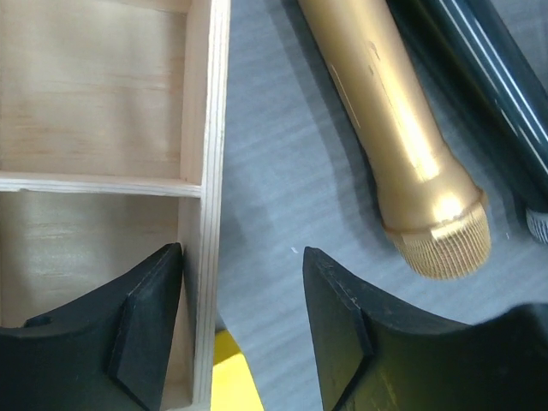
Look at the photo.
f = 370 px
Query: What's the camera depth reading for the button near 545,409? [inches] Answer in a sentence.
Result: The camera can't see the button from here.
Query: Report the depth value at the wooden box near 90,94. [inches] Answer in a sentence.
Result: I'd say 5.6in.
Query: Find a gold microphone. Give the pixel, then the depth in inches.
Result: 390,111, 6.5in
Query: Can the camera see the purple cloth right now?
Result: no
